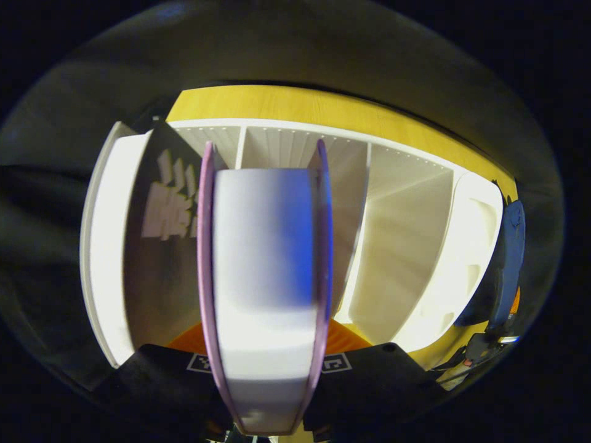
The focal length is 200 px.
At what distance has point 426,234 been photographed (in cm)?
16.7

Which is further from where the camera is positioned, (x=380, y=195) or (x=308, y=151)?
(x=380, y=195)

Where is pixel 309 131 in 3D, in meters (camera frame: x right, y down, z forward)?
(0.013, -0.077, 0.137)

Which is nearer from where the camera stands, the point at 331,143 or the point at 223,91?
the point at 331,143

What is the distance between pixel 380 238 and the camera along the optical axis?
25.8 cm

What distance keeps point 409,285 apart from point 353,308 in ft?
0.46

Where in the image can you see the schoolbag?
(508, 258)

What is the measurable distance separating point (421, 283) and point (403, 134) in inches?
11.27

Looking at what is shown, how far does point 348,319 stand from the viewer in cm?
29.5

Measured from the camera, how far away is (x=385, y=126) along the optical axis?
285 mm

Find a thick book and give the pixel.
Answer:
(261,258)

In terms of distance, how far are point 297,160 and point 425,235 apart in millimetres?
153

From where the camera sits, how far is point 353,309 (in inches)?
11.28

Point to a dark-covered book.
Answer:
(156, 271)

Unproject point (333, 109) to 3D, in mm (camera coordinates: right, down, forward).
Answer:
(72, -215, 281)

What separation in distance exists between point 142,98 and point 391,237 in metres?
0.48

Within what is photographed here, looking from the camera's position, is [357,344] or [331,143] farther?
[331,143]

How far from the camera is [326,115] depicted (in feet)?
0.92

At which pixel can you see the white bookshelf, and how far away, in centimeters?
(409, 245), 19.3 centimeters

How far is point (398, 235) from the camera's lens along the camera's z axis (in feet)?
0.72

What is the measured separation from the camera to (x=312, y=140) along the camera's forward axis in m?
0.15
